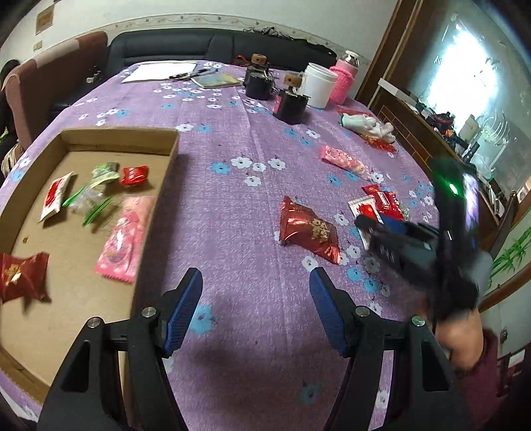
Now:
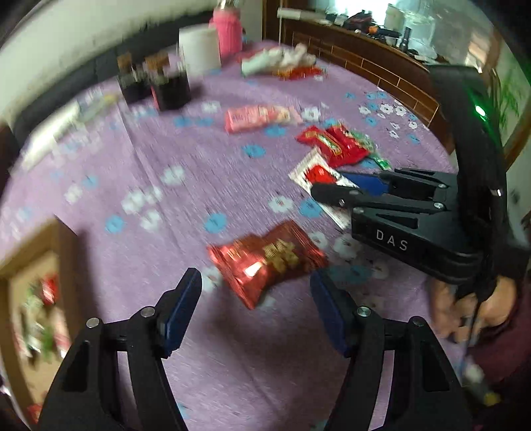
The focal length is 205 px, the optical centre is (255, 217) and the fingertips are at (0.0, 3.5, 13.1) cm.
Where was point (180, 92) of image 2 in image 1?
[297, 112]
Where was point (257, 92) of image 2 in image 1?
[347, 142]
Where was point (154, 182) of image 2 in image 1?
[262, 161]
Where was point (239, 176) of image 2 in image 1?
[321, 190]
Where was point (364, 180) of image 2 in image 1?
[391, 221]
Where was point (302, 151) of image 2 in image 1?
[364, 195]
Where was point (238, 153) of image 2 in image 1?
[324, 176]
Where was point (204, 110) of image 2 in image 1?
[308, 134]
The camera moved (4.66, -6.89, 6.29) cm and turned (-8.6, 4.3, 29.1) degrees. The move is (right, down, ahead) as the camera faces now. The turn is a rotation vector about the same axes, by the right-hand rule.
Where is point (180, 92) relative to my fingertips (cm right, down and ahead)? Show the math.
Match in image 1: (297, 112)
Lens distortion: too large to triangulate
Estimated depth ~ 24.2 cm
Right of the camera ~ -10.9 cm
Down from the camera ~ -18.1 cm
Offset = (right, down, depth) - fingertips = (-10.9, -18.1, 24.2) - (0.0, 3.5, 13.1) = (-10.9, -21.6, 11.1) cm
Between the fingers? no
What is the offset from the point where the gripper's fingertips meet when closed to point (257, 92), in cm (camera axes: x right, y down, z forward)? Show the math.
Match in image 1: (347, 142)
Lens distortion: too large to triangulate
Estimated depth ~ 27.0 cm
Right of the camera ~ 0.2 cm
Down from the camera ~ -19.1 cm
Offset = (right, down, depth) - fingertips = (0.2, -19.1, 27.0) - (0.0, 3.5, 13.1) = (0.2, -22.6, 13.9) cm
Between the fingers? no
